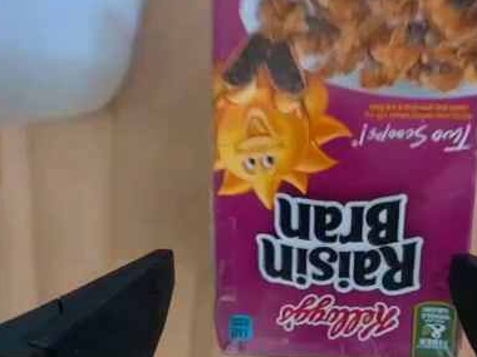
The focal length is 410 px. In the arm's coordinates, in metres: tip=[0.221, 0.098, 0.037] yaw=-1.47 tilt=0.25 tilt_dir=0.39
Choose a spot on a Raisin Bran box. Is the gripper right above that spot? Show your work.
Raisin Bran box: at (350, 157)
Going straight down, the gripper lands at: (309, 266)
Gap right in the picture ≈ 0.010 m
Gap up in the picture ≈ 0.030 m
Picture right, in the arm's axes = (cos(yaw), sin(yaw)) = (cos(-1.47), sin(-1.47)) = (0.101, -0.995)
Picture up, in the arm's axes = (-sin(yaw), cos(yaw)) = (0.995, 0.101)
Move = gap right * picture right + gap up * picture up = 0.010 * (0.101, -0.995) + 0.030 * (0.995, 0.101) = (0.031, -0.007) m
Goal = tip + move = (0.221, 0.098) + (0.031, -0.007) = (0.252, 0.091) m
Length of the move = sqrt(0.031^2 + (-0.007)^2) = 0.032 m
Lined up (within 0.02 m)? 0.032 >= 0.02, so no
